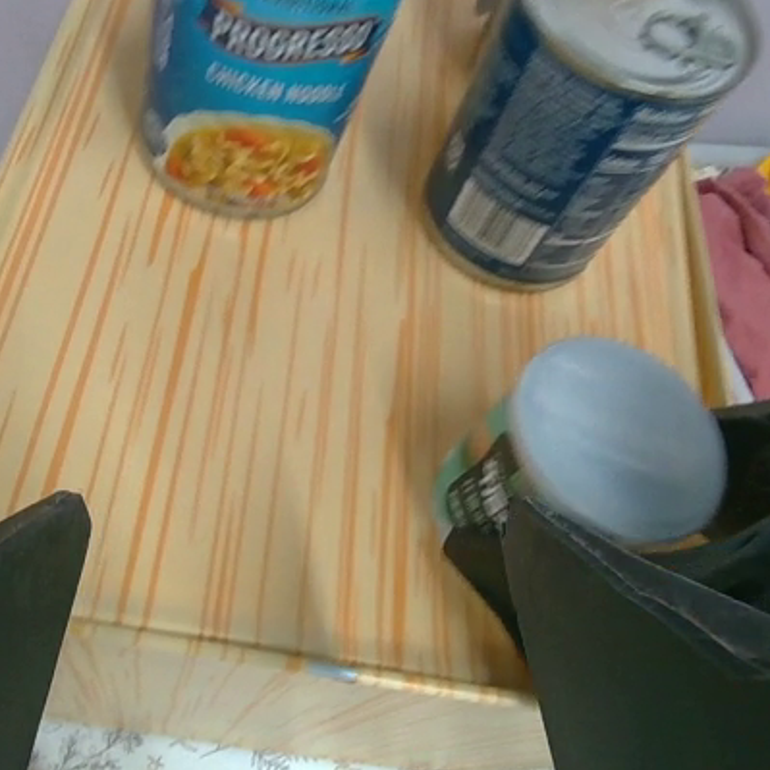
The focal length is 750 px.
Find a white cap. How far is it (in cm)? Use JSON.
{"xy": [616, 440], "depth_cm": 21.5}
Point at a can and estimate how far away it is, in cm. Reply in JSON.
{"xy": [616, 49], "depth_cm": 23.6}
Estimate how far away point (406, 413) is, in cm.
28.5
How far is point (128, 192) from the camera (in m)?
0.300
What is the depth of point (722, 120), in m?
0.715
